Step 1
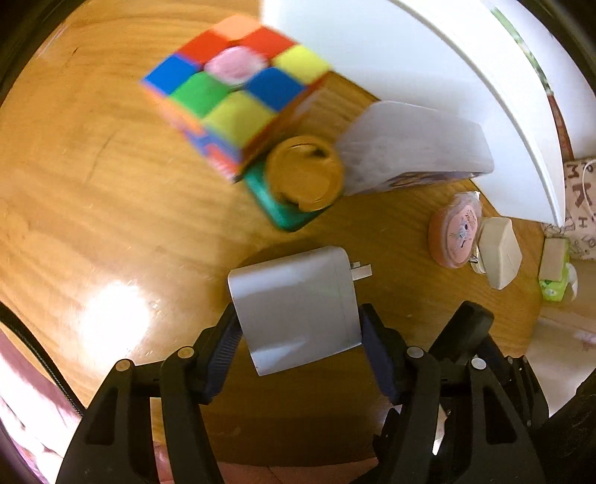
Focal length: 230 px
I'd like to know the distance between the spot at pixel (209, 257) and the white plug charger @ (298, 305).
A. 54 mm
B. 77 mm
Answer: A
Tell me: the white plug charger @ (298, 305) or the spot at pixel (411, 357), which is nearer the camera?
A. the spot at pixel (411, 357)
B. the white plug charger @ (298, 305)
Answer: A
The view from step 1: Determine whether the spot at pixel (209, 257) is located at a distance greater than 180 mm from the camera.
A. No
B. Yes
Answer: A
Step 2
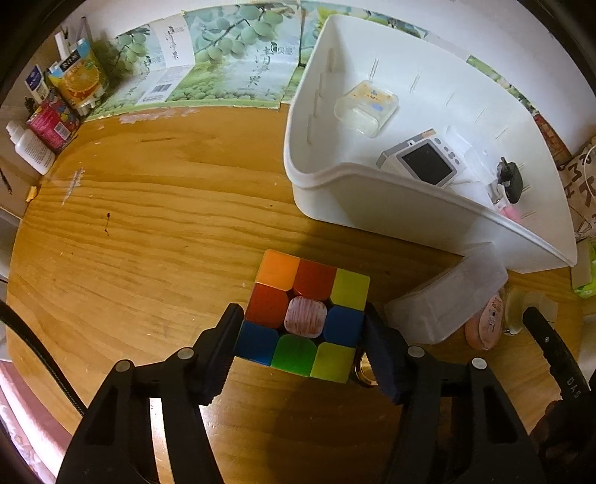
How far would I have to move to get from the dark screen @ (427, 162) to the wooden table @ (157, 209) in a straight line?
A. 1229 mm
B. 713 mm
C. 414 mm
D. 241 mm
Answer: D
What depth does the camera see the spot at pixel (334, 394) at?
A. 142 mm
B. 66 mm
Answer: A
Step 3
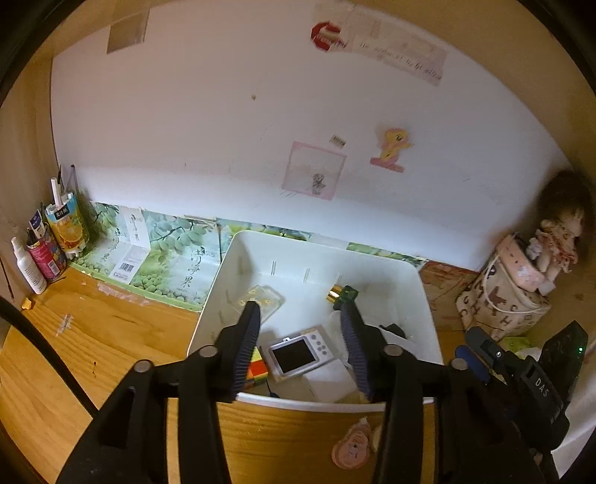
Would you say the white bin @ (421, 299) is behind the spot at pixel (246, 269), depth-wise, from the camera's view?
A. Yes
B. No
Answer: B
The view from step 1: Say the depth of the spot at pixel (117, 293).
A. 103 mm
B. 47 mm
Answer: A
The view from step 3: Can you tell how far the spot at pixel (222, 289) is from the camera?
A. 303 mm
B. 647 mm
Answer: A
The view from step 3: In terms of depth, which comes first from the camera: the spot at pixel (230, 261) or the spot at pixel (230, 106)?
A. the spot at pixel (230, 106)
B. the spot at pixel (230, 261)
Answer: A
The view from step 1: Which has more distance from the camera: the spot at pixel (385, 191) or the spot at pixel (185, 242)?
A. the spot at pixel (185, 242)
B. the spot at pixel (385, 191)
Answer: B
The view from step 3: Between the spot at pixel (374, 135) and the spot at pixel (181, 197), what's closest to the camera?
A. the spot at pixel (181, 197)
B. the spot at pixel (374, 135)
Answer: B
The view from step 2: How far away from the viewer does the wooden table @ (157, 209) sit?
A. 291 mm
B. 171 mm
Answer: B
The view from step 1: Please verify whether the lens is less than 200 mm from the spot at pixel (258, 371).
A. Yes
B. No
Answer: A
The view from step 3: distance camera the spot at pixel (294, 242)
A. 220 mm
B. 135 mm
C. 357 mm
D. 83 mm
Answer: C
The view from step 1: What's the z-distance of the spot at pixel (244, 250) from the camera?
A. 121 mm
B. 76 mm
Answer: A
